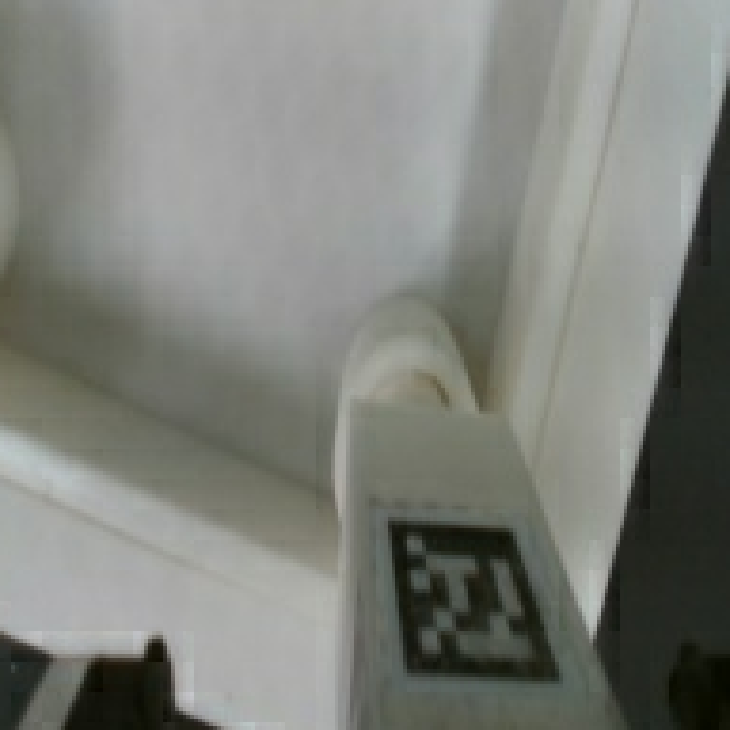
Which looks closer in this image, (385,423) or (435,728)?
(435,728)

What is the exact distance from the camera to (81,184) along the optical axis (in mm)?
148

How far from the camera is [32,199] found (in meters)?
0.149

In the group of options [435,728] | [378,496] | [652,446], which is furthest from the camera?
[652,446]

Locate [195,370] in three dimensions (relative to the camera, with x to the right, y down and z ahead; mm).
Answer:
(-43, 1, 154)

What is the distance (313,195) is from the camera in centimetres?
14.8

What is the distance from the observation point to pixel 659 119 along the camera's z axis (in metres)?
0.118

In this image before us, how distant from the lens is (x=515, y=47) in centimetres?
14.2

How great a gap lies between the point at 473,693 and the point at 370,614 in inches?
0.58

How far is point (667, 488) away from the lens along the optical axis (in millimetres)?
159

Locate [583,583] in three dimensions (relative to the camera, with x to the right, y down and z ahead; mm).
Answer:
(49, 27, 132)

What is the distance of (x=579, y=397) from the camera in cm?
12.6

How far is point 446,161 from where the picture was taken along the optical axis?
0.478 ft

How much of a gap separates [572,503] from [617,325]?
0.93 inches

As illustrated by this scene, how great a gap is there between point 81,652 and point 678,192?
14.0 centimetres

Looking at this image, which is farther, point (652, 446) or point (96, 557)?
point (652, 446)

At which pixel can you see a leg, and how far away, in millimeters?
[465, 572], 87 millimeters

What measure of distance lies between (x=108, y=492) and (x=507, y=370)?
0.090 meters

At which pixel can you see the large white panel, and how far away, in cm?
[218,192], 14.8 cm
